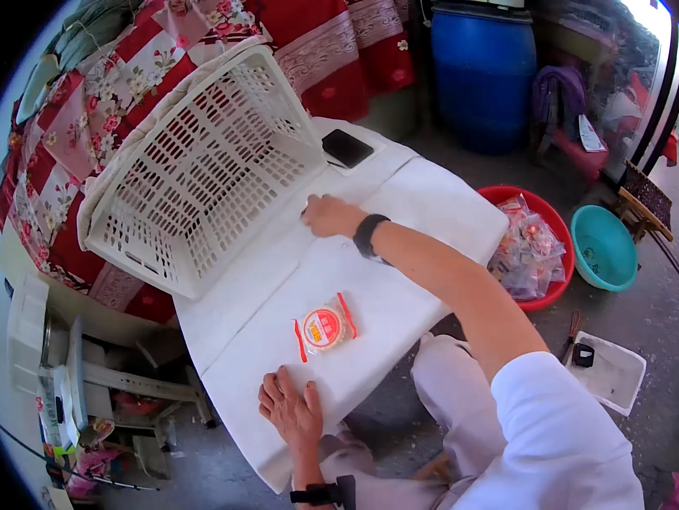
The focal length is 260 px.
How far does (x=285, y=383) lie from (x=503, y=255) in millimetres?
732

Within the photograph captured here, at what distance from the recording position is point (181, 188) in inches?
25.38

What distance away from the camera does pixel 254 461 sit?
364mm

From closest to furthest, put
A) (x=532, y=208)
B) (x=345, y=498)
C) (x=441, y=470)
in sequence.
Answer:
(x=345, y=498)
(x=441, y=470)
(x=532, y=208)

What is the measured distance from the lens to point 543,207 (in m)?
0.71

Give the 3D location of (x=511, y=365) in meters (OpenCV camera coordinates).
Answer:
(0.139, 0.089, 0.165)

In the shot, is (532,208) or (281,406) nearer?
(281,406)

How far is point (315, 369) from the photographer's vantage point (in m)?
0.41

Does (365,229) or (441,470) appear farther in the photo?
(441,470)

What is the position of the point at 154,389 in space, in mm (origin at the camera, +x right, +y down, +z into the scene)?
(-776, 524, 762)

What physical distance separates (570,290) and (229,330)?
1141 mm

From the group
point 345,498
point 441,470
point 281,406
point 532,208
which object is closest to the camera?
point 345,498

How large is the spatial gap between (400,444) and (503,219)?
737 millimetres

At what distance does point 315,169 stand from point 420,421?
800 mm

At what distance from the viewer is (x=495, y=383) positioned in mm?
172

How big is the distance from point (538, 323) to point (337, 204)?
0.81 m

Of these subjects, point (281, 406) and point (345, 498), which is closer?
point (345, 498)

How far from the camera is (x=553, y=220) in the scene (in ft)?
2.24

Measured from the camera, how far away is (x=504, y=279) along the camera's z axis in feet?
2.29

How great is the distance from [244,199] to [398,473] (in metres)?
0.96

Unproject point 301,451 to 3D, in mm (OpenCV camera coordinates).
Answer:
(-65, 294, 310)

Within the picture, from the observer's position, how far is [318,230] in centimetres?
44.0

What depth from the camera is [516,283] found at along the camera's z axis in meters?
0.67
